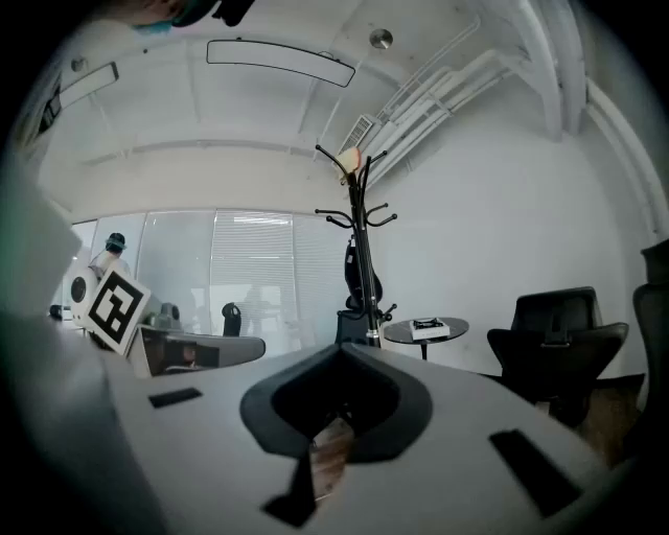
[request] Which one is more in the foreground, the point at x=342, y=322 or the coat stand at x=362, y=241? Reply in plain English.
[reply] Out of the point at x=342, y=322 and the coat stand at x=362, y=241, closest to the camera is the coat stand at x=362, y=241.
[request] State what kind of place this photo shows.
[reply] It is an indoor room that looks like an office, with pale walls and window blinds.
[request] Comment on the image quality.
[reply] Strong fisheye distortion, dark corners, slightly soft and hazy.
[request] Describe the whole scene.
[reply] A wide fisheye view shows an office-like room with a black coat stand near the middle, a small round table and dark chairs on the right, and blinds along the back. On the left is a white panel with a black square marker, with a person in dark headgear behind it. Pale surfaces with black parts fill the foreground.
